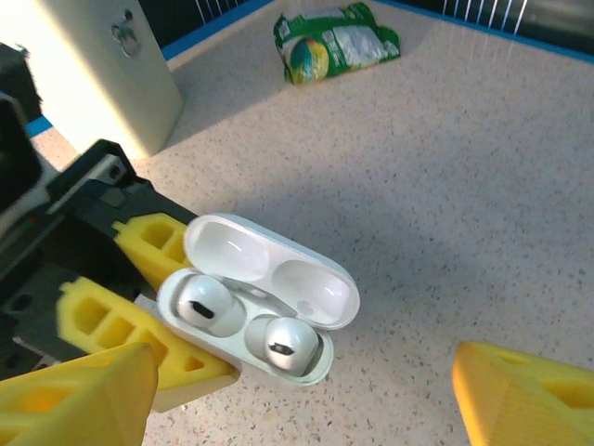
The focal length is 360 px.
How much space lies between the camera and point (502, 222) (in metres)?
0.31

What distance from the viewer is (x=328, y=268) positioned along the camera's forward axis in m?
0.11

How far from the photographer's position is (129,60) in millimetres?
381

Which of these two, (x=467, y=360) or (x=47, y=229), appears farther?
(x=47, y=229)

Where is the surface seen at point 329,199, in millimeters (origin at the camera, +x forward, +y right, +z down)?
(355, 31, -27)

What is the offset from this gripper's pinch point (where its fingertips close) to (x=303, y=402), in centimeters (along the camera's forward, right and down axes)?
(16.0, 0.3, 8.8)

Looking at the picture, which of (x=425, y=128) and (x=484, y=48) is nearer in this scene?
(x=425, y=128)

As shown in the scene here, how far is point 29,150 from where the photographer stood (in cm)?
10.8

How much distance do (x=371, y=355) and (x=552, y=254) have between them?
165 mm

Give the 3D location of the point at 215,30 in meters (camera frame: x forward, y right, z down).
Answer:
(0.631, -0.144, -0.343)

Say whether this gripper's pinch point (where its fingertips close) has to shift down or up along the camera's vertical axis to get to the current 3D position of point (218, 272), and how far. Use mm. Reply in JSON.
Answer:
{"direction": "up", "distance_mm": 20}

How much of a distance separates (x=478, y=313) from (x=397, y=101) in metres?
0.26

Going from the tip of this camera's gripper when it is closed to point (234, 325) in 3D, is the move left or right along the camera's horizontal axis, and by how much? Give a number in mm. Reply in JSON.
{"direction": "left", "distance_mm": 21}

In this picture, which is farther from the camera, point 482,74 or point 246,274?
point 482,74

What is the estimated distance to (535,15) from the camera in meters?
0.45

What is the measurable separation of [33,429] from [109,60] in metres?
0.39

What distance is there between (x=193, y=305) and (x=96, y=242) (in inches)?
2.60

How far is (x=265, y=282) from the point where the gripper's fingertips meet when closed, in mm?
31

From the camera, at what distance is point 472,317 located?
267mm

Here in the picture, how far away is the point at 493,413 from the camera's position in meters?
0.08

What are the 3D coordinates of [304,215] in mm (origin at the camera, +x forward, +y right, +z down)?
(349, 6, -11)

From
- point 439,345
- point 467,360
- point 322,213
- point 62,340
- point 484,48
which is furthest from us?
point 484,48

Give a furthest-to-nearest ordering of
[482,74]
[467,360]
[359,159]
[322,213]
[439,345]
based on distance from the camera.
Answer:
1. [482,74]
2. [359,159]
3. [322,213]
4. [439,345]
5. [467,360]

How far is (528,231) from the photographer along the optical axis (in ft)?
0.98

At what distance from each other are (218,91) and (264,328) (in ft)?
1.50

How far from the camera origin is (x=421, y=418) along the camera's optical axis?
0.771 ft

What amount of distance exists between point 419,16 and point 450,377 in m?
0.50
